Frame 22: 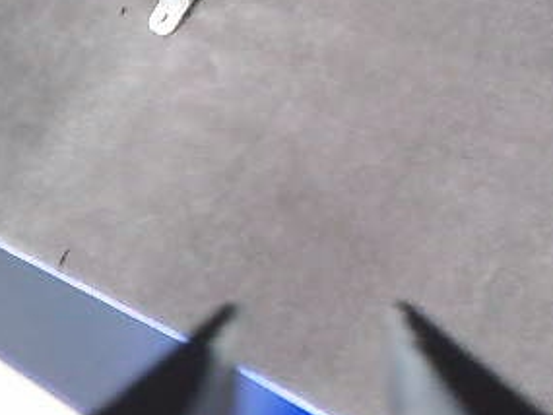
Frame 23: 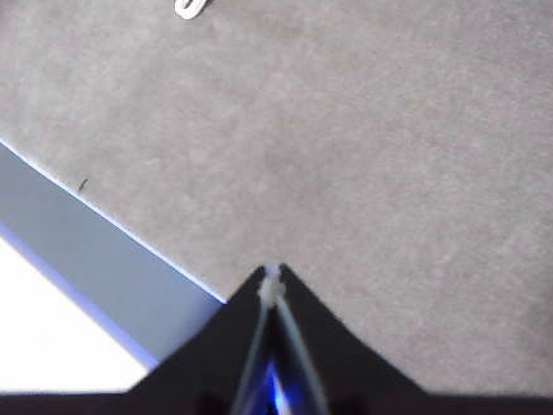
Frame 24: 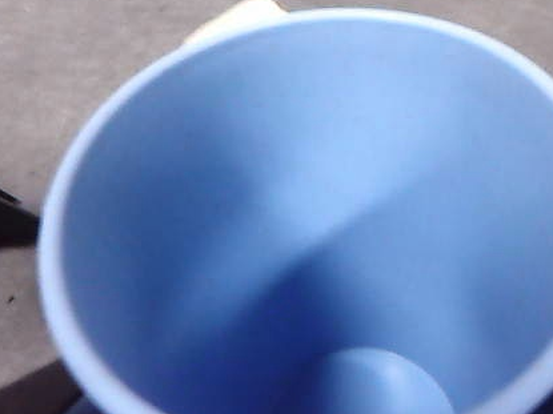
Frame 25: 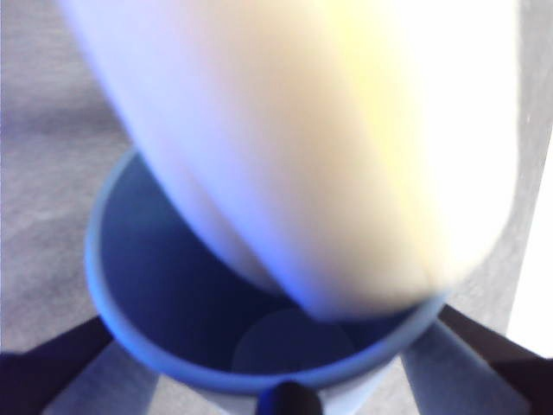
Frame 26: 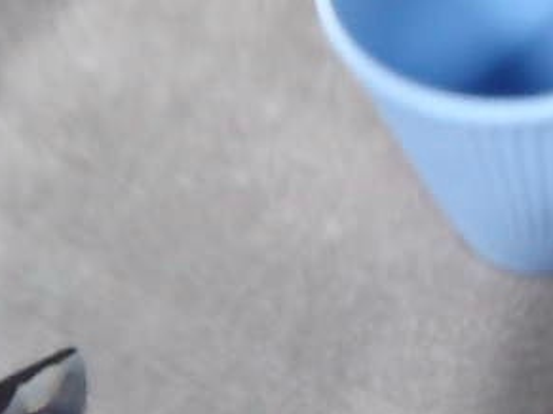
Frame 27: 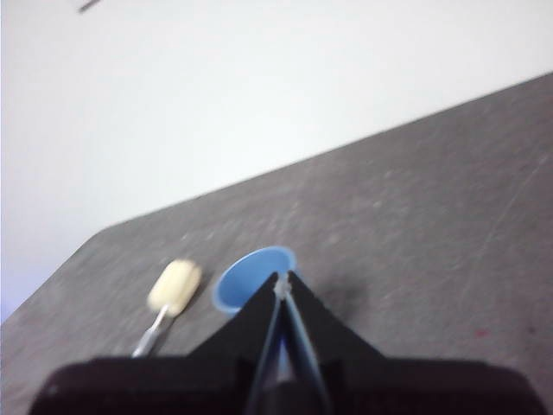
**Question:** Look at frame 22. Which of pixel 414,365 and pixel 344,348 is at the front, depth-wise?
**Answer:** Pixel 414,365 is closest.

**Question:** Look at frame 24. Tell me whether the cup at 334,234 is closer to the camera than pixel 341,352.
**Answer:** yes

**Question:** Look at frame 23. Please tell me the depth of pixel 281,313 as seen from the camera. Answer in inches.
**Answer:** Close to 4.3 in.

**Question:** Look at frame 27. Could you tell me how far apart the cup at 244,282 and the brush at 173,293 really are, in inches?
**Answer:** My estimate is 7.4 in.

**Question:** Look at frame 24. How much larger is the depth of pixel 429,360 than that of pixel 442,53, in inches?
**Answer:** Something like 2.1 in.

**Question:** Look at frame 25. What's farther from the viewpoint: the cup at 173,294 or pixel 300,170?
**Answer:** Probably the cup at 173,294.

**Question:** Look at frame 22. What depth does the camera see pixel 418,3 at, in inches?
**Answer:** About 17.1 in.

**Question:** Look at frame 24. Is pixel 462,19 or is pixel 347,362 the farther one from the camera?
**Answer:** pixel 462,19

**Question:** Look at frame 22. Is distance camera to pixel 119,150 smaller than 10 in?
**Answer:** no

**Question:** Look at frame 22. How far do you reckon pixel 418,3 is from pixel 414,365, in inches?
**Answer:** Estimated: 13.7 in.

